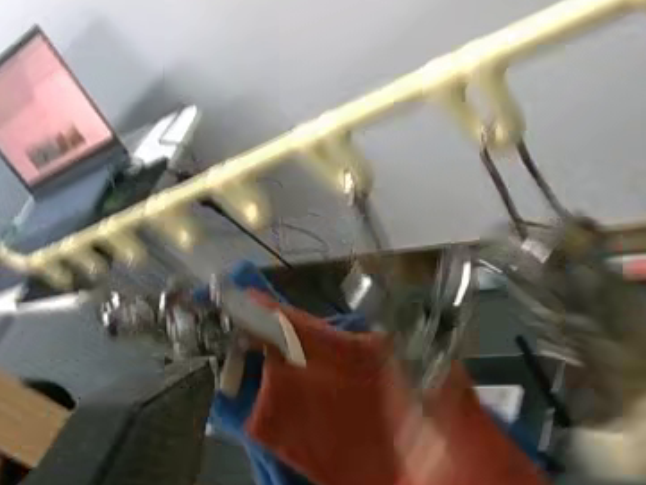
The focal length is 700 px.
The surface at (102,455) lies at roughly 71 millimetres from the camera.
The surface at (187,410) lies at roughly 93 millimetres from the camera.
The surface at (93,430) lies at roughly 76 millimetres from the camera.
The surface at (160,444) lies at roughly 82 millimetres from the camera.
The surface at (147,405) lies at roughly 81 millimetres from the camera.
